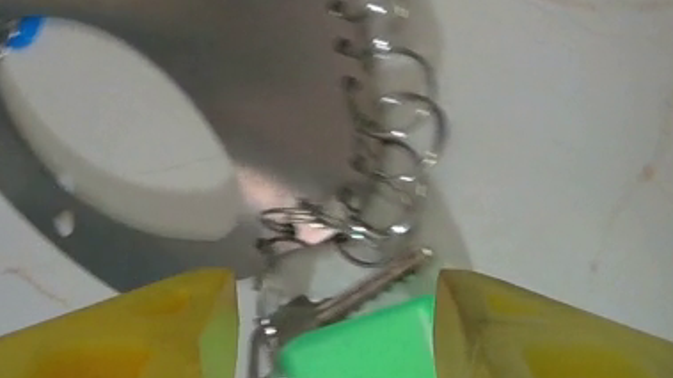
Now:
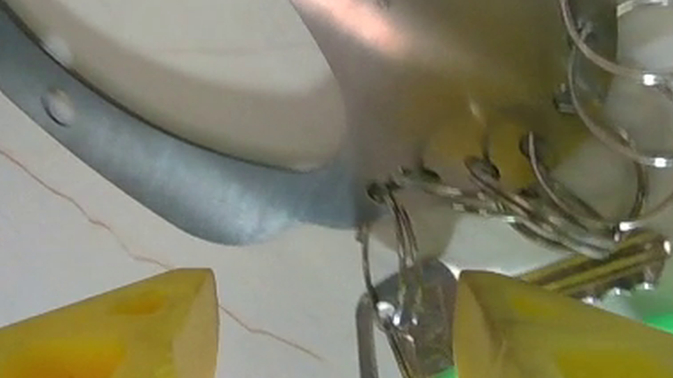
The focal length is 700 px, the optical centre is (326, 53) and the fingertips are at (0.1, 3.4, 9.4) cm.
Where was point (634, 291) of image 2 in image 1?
[406, 281]
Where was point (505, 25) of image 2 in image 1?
[321, 123]
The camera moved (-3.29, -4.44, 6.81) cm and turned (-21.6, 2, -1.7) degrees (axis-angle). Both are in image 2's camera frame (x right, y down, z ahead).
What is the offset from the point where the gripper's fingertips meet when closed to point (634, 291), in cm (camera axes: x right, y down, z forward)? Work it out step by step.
Match in image 1: (406, 281)
Lens distortion: small
With the camera's turn undone = (406, 281) rotated by (21.6, -2, 1.7) degrees = (375, 11)
Parallax in y = 11 − 291 = -280 px
Pixels from centre = 11 − 53 = -42 px
Depth = (focal length × move down − pixels from centre × move ahead) ÷ parallax = (700 × (-4.44) − (-42) × 6.81) ÷ (-280) = (-3108 − (-286.02)) ÷ (-280) = -2821.98 ÷ (-280) = 10.1 cm
Right of the camera = (x − centre x) × depth ÷ focal length = (634 − 326) × 10.1 ÷ 700 = 4.4 cm
Down from the camera = (y − centre y) × depth ÷ focal length = (291 − 53) × 10.1 ÷ 700 = 3.4 cm
Offset = (right, down, depth) − fingertips = (4.4, 3.4, 10.1) − (0.1, 3.4, 9.4) = (4.3, 0.0, 0.7) cm
Between the fingers? maybe
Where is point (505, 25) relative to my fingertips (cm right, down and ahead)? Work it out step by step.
Match in image 1: (321, 123)
Lens distortion: small
With the camera's turn undone = (321, 123) rotated by (21.6, -2, 1.7) degrees = (298, -147)
Parallax in x = 298 − 505 = -207 px
Pixels from centre = 298 − 326 = -28 px
Depth = (focal length × move right − pixels from centre × move ahead) ÷ parallax = (700 × (-3.29) − (-28) × 6.81) ÷ (-207) = (-2303 − (-190.68)) ÷ (-207) = -2112.32 ÷ (-207) = 10.2 cm
Right of the camera = (x − centre x) × depth ÷ focal length = (505 − 326) × 10.2 ÷ 700 = 2.6 cm
Down from the camera = (y − centre y) × depth ÷ focal length = (25 − 53) × 10.2 ÷ 700 = -0.4 cm
Offset = (right, down, depth) − fingertips = (2.6, -0.4, 10.2) − (0.1, 3.4, 9.4) = (2.5, -3.8, 0.8) cm
Between the fingers? no
